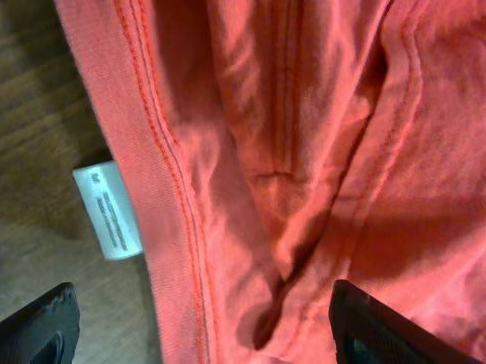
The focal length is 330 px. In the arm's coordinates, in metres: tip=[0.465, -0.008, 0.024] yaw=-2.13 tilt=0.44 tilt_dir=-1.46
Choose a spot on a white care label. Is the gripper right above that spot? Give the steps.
White care label: at (105, 197)
Where the gripper would land: (179, 262)
Offset right in the picture ~ -0.025 m
Offset up in the picture ~ 0.025 m
Picture right, in the arm's axes = (cos(yaw), sin(yaw)) = (cos(-2.13), sin(-2.13)) = (-0.531, -0.848)
Picture up, in the arm's axes = (-sin(yaw), cos(yaw)) = (0.848, -0.531)
Move = offset right * picture right + offset up * picture up = -0.025 * (-0.531, -0.848) + 0.025 * (0.848, -0.531) = (0.034, 0.008) m
Goal = tip + move = (0.465, -0.008) + (0.034, 0.008) = (0.499, 0.000) m
Distance to move = sqrt(0.034**2 + 0.008**2) = 0.035 m
Lined up (within 0.02 m)? 0.035 >= 0.02, so no
